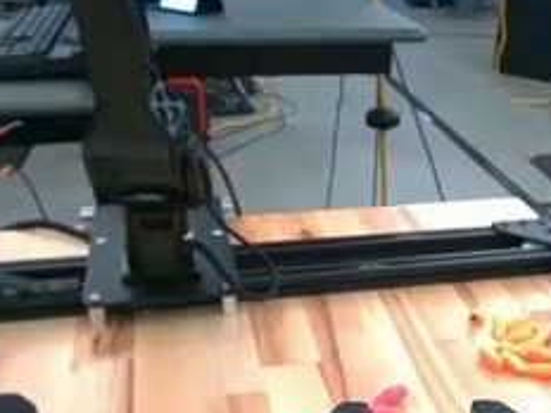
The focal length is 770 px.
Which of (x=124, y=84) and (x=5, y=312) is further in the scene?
(x=5, y=312)

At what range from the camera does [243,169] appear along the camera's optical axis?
3236mm

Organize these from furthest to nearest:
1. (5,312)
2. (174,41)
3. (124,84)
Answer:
(174,41) → (5,312) → (124,84)

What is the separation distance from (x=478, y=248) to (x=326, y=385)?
0.265 metres

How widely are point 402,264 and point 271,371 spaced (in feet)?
0.612

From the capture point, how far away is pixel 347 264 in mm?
698

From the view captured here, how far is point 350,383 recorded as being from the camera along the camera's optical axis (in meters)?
0.547

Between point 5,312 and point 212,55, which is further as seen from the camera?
point 212,55

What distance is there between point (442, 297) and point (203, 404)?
9.57 inches

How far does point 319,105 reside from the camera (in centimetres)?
406.2

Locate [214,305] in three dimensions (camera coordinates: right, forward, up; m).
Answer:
(-0.049, 0.654, -0.084)

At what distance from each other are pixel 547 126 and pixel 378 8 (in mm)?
2971

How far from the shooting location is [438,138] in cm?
368.9

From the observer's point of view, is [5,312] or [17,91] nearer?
[5,312]

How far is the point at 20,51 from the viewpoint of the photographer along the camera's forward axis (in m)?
1.117

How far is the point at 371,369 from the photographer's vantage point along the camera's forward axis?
22.14 inches

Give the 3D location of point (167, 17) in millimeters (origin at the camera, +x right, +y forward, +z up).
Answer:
(-139, 1077, 247)

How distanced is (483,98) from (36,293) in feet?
13.201

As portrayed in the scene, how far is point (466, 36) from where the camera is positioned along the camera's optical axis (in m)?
5.544

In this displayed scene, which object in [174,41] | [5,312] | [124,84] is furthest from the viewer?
[174,41]

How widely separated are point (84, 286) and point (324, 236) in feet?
0.806

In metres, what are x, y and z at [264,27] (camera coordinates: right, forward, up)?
(-0.010, 1.044, 0.231)

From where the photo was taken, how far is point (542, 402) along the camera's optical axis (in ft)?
1.701
